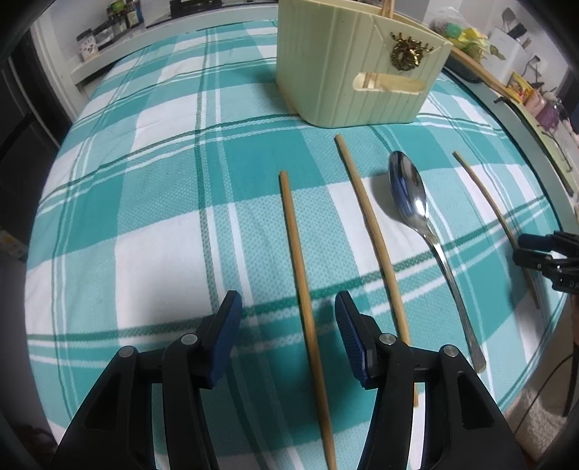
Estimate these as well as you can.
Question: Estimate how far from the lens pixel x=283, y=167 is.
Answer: Along the camera's viewing axis, pixel x=283, y=167 is 17.5 centimeters out.

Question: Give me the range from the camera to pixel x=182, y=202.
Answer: As far as I can tell, pixel x=182, y=202 is 15.9 centimeters from the camera.

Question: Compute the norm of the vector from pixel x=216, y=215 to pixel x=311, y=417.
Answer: In the real scene, pixel x=216, y=215 and pixel x=311, y=417 are separated by 15.2 centimeters, point to point.

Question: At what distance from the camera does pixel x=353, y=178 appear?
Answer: The range from the camera to pixel x=353, y=178 is 17.2 centimeters.

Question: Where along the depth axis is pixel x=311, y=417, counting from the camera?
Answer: As far as I can tell, pixel x=311, y=417 is 10.5 centimeters from the camera.

